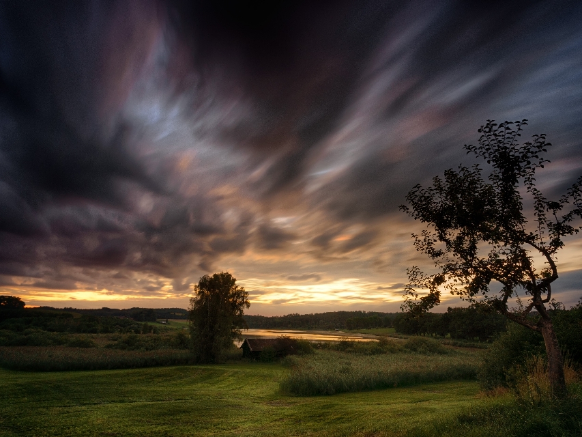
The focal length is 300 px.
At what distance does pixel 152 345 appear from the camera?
200ft

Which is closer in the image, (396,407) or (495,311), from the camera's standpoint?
(495,311)

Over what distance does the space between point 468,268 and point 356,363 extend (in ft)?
111

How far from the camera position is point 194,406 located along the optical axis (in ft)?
62.0

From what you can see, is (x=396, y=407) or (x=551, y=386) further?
(x=396, y=407)

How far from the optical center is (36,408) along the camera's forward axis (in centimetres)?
1813

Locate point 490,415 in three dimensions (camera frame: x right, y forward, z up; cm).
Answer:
(691, 1017, -680)

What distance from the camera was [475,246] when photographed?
11.5 m

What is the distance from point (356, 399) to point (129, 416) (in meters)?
15.5

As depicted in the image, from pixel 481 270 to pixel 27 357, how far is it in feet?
174

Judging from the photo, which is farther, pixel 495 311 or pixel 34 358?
pixel 34 358

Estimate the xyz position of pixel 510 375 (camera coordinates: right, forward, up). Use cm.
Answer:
(1289, 1731, -927)

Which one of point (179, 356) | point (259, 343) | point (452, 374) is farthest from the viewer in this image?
point (259, 343)

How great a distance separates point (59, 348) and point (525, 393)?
203ft

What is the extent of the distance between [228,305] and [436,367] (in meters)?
34.6

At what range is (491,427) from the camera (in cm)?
883

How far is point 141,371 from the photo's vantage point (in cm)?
3683

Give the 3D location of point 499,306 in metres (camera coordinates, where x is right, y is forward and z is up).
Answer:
(8.03, 11.32, -3.41)

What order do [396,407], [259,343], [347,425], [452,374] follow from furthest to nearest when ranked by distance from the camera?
[259,343]
[452,374]
[396,407]
[347,425]

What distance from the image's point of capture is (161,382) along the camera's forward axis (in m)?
31.6

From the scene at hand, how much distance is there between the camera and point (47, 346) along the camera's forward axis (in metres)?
53.9

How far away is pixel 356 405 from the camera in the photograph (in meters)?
18.7

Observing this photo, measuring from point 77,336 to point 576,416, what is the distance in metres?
85.4
